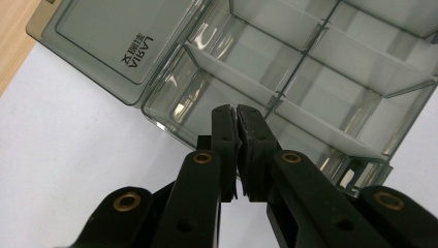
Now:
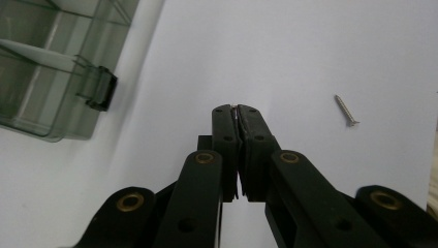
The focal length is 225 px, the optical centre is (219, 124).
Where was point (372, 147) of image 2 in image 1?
out of view
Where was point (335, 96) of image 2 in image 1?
out of view
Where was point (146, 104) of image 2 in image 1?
hidden
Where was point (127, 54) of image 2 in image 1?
[373, 128]
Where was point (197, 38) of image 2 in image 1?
out of view
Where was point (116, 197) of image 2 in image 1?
on the gripper
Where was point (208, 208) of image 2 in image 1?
on the gripper
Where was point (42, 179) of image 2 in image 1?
[251, 235]
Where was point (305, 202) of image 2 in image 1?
on the gripper
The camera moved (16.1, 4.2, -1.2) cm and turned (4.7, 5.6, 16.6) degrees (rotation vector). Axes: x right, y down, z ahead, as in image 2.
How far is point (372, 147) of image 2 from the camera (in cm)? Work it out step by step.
In image 1: out of view, so can't triangulate
Depth ≈ 15.6 cm
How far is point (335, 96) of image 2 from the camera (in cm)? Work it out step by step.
In image 1: out of view, so can't triangulate
Depth ≈ 16.2 cm
